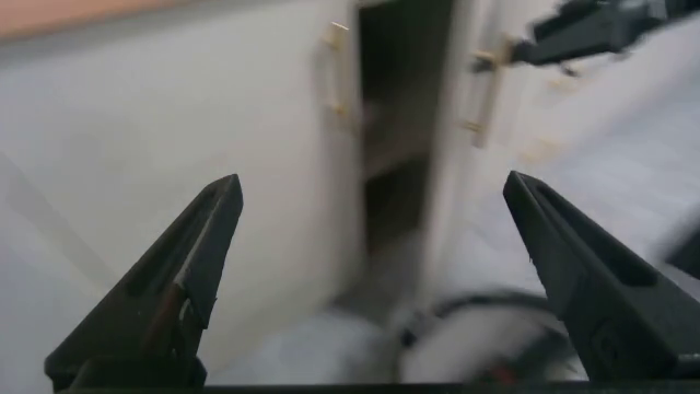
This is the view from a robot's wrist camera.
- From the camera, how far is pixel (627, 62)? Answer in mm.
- About 860 millimeters from the camera.
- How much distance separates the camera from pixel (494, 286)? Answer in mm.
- Its depth is about 928 millimeters.
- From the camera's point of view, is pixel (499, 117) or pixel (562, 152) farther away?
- Pixel (562, 152) sits farther back.
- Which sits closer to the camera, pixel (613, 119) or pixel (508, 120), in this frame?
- Pixel (508, 120) is nearer.
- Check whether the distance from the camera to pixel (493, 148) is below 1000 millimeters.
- yes
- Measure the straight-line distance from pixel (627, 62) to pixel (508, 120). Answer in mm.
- Straight line: 443 millimeters.
